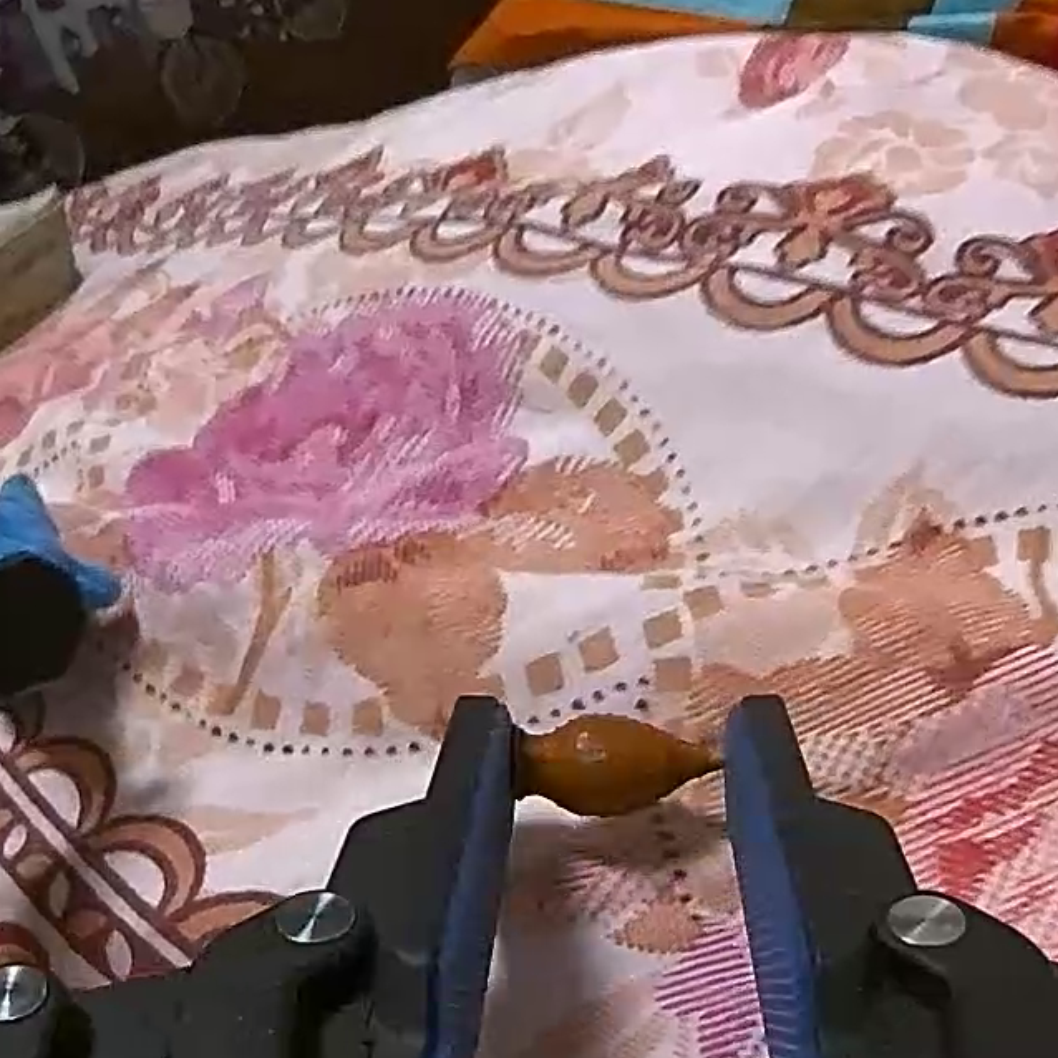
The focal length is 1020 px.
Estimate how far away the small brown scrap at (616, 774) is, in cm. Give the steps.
Physical size ≈ 1.2 cm
Endpoints: (613, 815), (622, 716)
Apparent size = √((622 − 613)² + (815 − 716)²) = 99 px
Distance = focal length × physical size ÷ apparent size = 1020 × 1.2 ÷ 99 = 12.4 cm
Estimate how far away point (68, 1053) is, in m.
0.061
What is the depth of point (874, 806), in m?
0.117
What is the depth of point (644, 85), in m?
0.240
